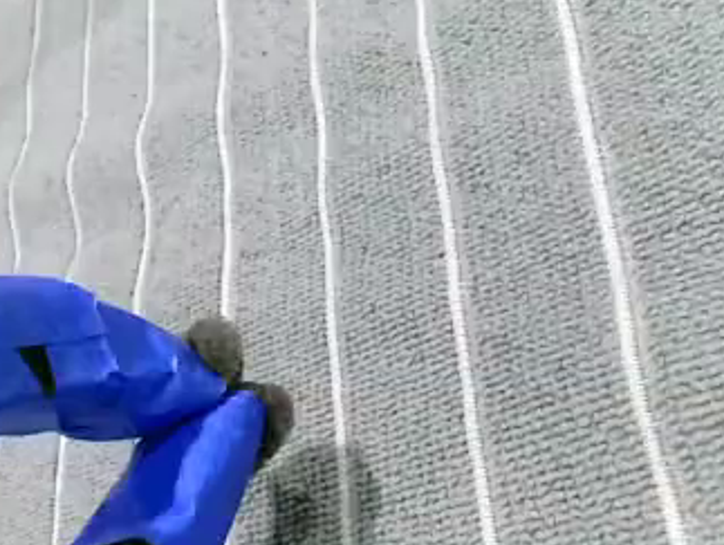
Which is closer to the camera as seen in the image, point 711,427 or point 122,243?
point 711,427

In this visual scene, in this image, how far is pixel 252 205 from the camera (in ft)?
0.61

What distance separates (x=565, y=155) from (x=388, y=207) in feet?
0.10

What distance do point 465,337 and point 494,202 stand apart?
0.068 feet

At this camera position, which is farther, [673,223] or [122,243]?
[122,243]

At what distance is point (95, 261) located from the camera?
21.3cm

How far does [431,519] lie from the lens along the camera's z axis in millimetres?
138

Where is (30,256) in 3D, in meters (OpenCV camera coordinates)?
(-0.077, -0.004, 0.234)

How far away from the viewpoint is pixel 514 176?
0.490 feet

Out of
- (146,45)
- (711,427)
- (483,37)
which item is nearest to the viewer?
(711,427)

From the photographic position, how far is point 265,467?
0.529ft

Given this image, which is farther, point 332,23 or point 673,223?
point 332,23

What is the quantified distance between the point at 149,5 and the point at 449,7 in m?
0.10

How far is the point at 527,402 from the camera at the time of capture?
0.14 metres

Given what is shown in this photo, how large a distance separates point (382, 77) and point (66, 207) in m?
0.09

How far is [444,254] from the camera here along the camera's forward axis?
0.15 metres

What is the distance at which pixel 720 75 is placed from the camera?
13.3 cm

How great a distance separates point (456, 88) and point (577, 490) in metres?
0.07

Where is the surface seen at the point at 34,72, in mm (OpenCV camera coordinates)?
(-86, -52, 266)

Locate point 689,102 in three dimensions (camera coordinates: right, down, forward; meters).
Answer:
(0.043, -0.022, 0.135)

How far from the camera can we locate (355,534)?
0.14 metres

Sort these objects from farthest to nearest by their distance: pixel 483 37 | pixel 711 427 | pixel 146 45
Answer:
pixel 146 45, pixel 483 37, pixel 711 427
